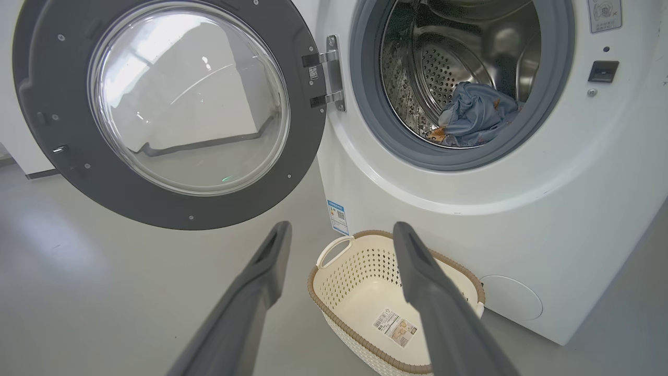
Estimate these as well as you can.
depth separation the clothes at [475, 117] to the surface at [381, 232] (centimetres)	7
depth to the basket at [334, 271] (centimetres)	53
the door at [47, 84] vs the surface at [548, 15] closest	surface at [548, 15]
proximity winner the surface at [62, 282] vs the surface at [231, 24]	surface at [231, 24]
the surface at [244, 72] depth from viewpoint (centimetres)	39
the surface at [541, 184] camera distance (centimetres)	33
